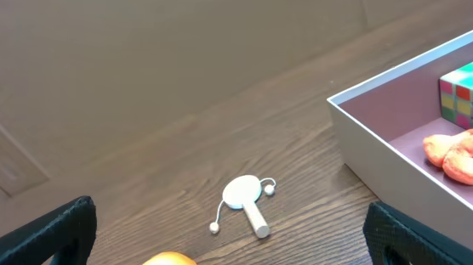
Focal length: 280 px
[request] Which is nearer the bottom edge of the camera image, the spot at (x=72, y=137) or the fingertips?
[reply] The fingertips are closer to the bottom edge than the spot at (x=72, y=137).
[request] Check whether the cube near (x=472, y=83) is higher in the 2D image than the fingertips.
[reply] Yes.
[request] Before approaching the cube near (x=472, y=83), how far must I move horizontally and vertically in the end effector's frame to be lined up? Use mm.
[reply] It's 241 millimetres to the right and 22 millimetres down in the gripper's frame.
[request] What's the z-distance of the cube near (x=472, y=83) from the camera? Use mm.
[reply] 274 millimetres or so.
